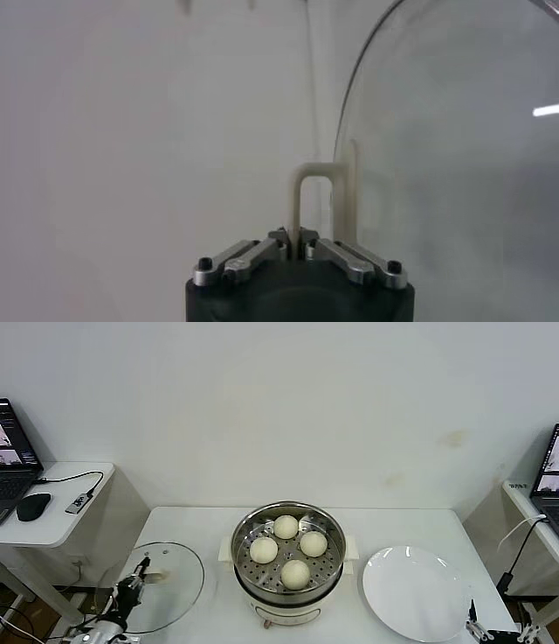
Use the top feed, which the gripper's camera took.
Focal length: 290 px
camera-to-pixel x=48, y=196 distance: 0.557 m
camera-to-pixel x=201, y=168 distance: 0.568 m
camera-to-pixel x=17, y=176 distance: 0.563 m
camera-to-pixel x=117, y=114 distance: 0.565 m
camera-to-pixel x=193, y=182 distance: 0.567 m
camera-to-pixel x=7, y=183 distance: 0.562 m
